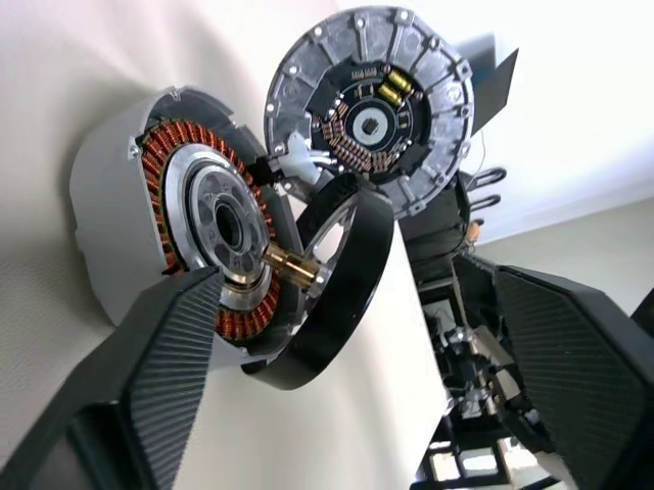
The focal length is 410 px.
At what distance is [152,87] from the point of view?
165mm

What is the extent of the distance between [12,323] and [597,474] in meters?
0.121

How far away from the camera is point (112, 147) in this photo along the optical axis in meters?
0.103

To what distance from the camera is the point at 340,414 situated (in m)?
0.255

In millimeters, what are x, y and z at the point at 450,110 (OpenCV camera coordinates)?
(54, -62, 175)

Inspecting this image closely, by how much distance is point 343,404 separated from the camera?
0.871 feet

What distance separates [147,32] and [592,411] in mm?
202

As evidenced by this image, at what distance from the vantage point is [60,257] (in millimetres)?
106

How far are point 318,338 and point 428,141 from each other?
109mm

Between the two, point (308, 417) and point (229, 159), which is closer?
point (229, 159)

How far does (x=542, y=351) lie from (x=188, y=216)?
0.098 meters

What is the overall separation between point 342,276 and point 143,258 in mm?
53

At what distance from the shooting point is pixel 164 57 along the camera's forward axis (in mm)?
178

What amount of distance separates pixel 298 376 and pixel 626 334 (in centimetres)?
9.0

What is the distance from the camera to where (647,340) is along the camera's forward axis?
64 millimetres

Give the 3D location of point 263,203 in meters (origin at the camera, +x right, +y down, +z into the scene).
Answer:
(-0.028, -0.020, 0.174)

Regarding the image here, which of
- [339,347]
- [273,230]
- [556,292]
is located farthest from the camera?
[273,230]

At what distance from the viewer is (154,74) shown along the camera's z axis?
0.553 feet

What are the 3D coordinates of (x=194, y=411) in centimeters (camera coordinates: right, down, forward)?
(-2.7, 3.3, 8.2)

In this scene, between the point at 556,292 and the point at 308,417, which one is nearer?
the point at 556,292

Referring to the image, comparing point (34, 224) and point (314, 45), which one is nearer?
point (34, 224)

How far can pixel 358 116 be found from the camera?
0.174m

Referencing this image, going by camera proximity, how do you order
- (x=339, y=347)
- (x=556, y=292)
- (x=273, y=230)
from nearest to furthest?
(x=556, y=292), (x=339, y=347), (x=273, y=230)
